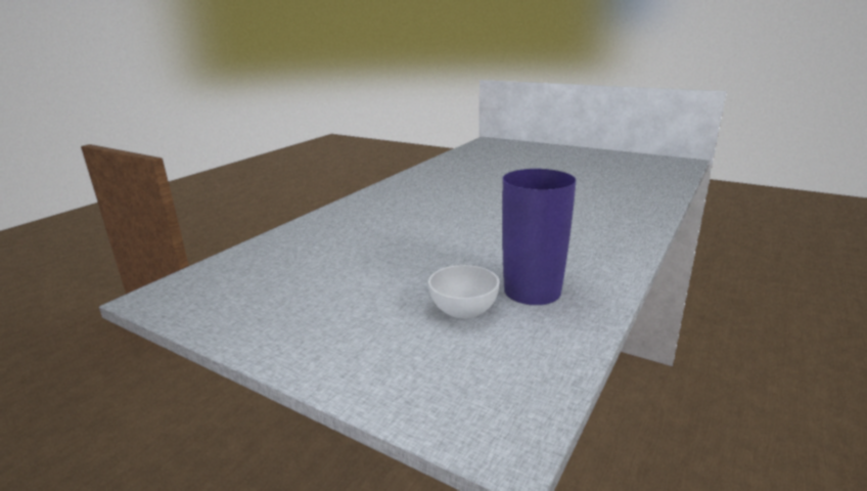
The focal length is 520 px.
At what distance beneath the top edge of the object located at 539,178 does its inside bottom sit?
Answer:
9.5in
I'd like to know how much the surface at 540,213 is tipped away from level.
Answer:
89°
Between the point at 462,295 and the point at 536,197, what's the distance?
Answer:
10.4in
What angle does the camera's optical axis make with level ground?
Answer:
24°
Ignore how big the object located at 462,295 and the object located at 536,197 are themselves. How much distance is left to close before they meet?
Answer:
1.1in
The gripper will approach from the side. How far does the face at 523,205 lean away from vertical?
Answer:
1°
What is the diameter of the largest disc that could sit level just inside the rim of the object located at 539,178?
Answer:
5.4in
